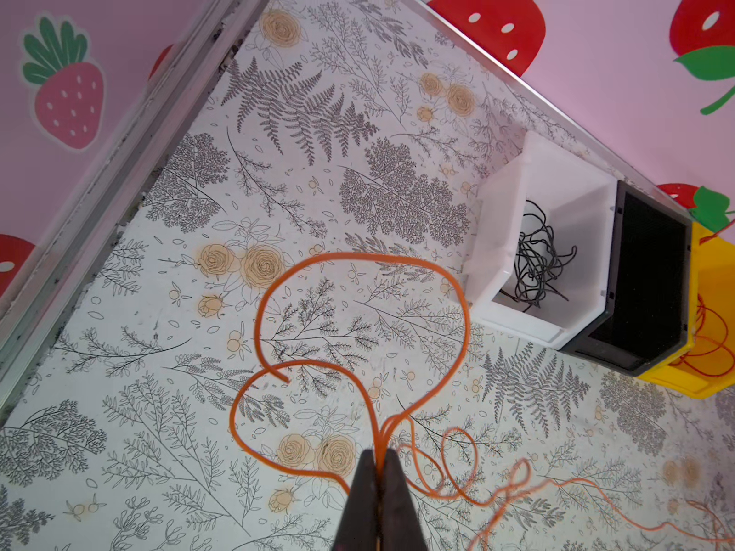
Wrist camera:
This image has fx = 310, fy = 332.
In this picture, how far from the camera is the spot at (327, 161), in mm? 329 mm
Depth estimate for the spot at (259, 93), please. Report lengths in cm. 32.2 cm
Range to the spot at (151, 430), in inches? 10.0 in
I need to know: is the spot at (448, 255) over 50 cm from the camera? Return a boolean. false
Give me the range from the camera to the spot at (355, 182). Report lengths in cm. 33.3 cm
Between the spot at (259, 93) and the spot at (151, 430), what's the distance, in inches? 12.0 in
